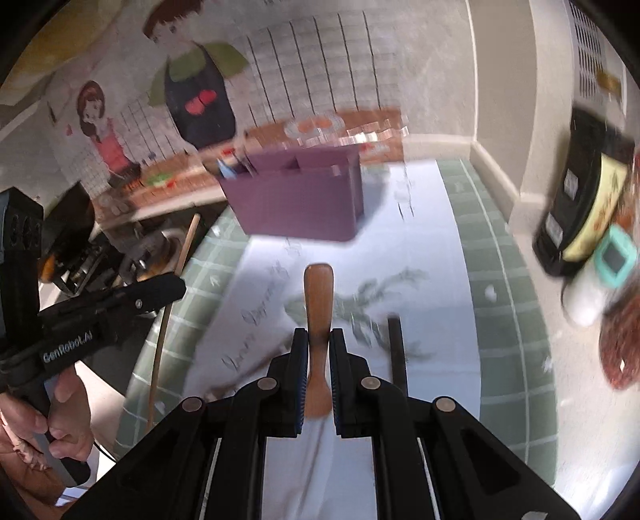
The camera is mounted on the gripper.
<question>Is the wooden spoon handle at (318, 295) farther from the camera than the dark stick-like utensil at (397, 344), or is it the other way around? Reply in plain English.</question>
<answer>For the wooden spoon handle at (318, 295) versus the dark stick-like utensil at (397, 344), the deeper object is the dark stick-like utensil.</answer>
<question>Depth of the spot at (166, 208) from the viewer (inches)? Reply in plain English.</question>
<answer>Seen from the camera, the spot at (166, 208) lies at a depth of 22 in.</answer>
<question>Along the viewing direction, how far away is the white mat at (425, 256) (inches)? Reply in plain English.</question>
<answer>The white mat at (425, 256) appears at a camera distance of 11 in.</answer>
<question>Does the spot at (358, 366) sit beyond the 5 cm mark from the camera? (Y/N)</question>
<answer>Y</answer>
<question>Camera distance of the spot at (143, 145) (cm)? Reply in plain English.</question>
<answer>In camera coordinates, the spot at (143, 145) has a depth of 47 cm.</answer>
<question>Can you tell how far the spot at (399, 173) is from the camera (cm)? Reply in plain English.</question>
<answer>From the lens, the spot at (399, 173) is about 40 cm away.</answer>
